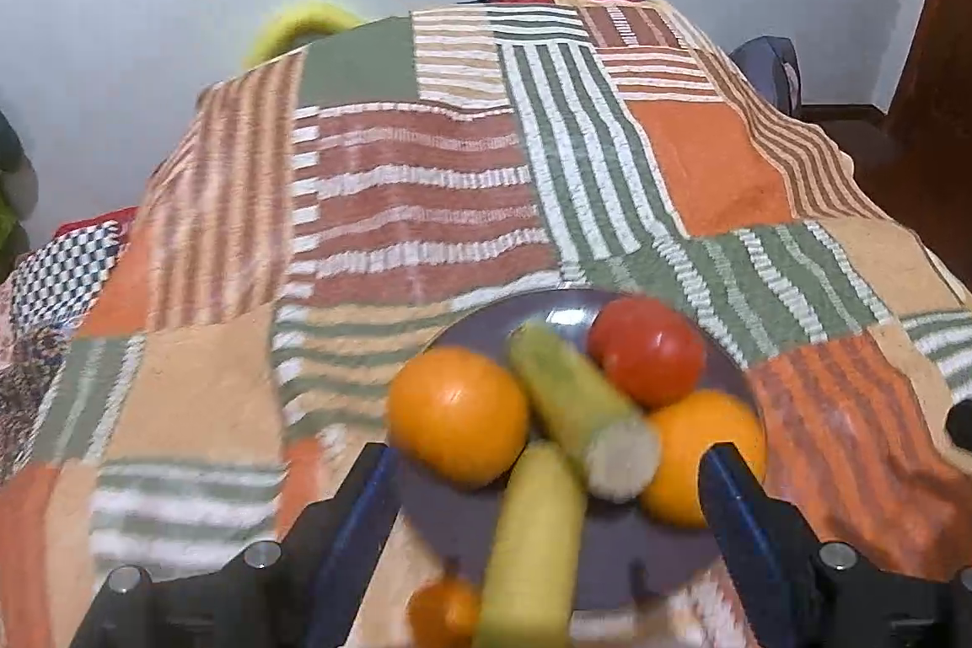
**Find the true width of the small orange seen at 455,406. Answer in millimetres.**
Looks like 64 millimetres.

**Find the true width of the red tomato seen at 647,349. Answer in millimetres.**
Looks like 42 millimetres.

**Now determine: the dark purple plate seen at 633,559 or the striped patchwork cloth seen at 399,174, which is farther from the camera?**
Looks like the striped patchwork cloth.

